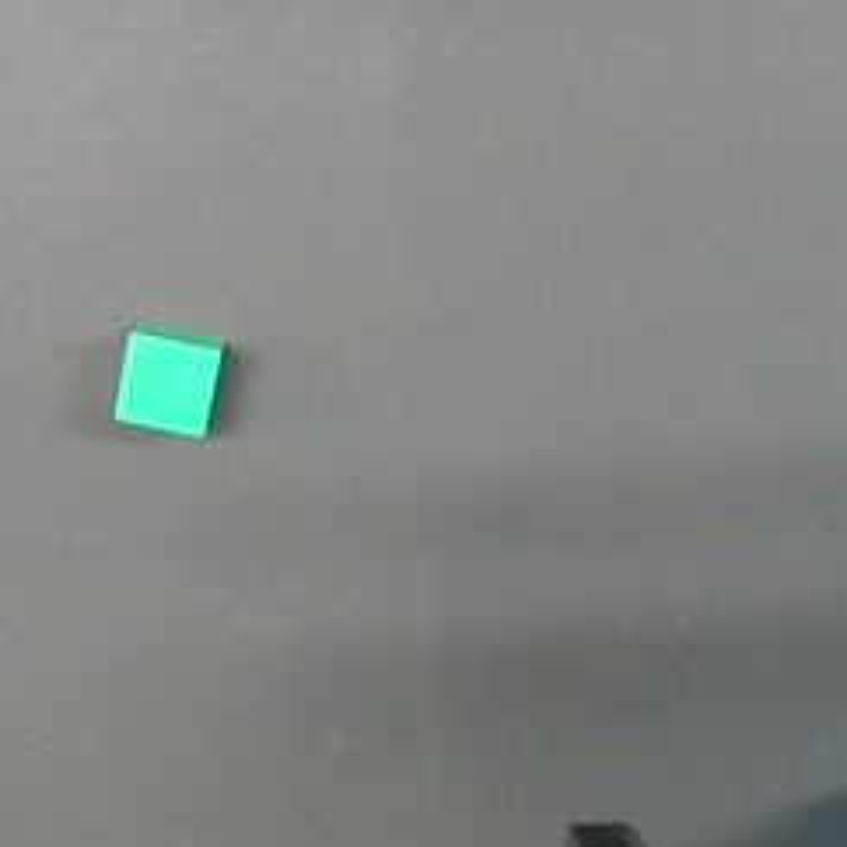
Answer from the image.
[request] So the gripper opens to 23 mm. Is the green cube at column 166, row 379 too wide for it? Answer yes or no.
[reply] yes
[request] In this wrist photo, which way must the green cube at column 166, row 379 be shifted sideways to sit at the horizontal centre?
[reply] right
